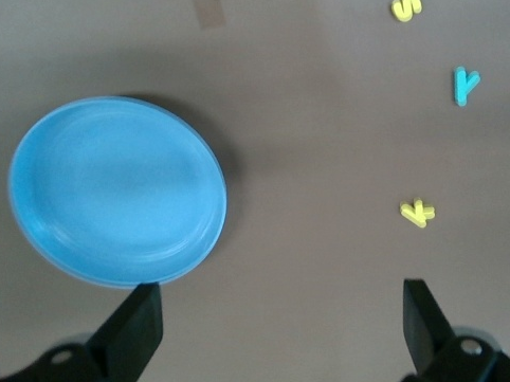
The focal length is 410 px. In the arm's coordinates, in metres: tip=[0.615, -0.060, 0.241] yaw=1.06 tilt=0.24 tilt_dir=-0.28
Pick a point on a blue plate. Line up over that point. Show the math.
Blue plate: at (117, 189)
Where the gripper would land: (284, 117)
Error right in the image ~ -0.169 m
Error up in the image ~ -0.067 m
Image right, in the arm's axes = (cos(yaw), sin(yaw)) = (cos(1.06), sin(1.06)) = (0.489, 0.872)
Image up, in the arm's axes = (-sin(yaw), cos(yaw)) = (-0.872, 0.489)
Move = error right * image right + error up * image up = -0.169 * (0.489, 0.872) + (-0.067) * (-0.872, 0.489) = (-0.024, -0.180) m
Target = tip + move = (0.615, -0.060) + (-0.024, -0.180) = (0.591, -0.240) m
Length of the move = sqrt((-0.024)**2 + (-0.180)**2) = 0.182 m
Already lined up (within 0.02 m)? 0.182 >= 0.02, so no
